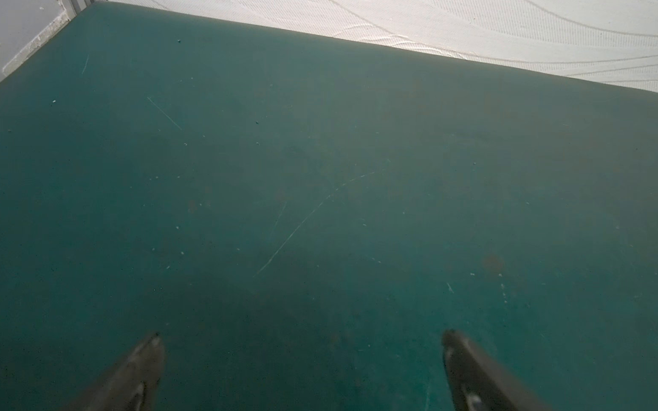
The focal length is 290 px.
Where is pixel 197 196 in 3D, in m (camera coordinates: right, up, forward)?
(-0.097, 0.007, 0.201)

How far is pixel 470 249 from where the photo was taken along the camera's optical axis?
0.743 ft

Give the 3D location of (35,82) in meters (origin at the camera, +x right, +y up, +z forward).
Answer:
(-0.268, 0.105, 0.229)

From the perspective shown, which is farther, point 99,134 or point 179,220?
point 99,134

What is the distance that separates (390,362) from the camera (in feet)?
0.559

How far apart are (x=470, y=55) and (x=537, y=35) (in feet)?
0.269

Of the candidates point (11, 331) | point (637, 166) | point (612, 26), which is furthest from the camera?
point (612, 26)

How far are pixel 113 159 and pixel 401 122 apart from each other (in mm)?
262

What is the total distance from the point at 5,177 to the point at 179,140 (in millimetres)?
116

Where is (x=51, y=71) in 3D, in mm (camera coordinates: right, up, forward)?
(-266, 120, 241)

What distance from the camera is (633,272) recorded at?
247 millimetres

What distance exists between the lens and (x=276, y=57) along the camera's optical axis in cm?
32.5

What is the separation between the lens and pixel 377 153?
26.5 cm

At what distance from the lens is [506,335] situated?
0.640 feet

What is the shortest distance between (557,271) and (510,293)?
1.95 inches

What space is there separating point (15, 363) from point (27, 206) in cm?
9.3

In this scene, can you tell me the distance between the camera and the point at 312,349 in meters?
0.164

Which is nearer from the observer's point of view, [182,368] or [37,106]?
[182,368]

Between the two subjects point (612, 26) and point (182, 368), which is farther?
point (612, 26)

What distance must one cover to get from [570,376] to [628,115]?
0.381 meters

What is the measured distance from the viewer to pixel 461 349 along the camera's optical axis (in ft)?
0.303

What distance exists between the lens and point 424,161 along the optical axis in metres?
0.272

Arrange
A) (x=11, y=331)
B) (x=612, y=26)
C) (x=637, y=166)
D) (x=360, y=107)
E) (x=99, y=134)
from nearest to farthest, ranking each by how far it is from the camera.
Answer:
(x=11, y=331), (x=99, y=134), (x=360, y=107), (x=637, y=166), (x=612, y=26)
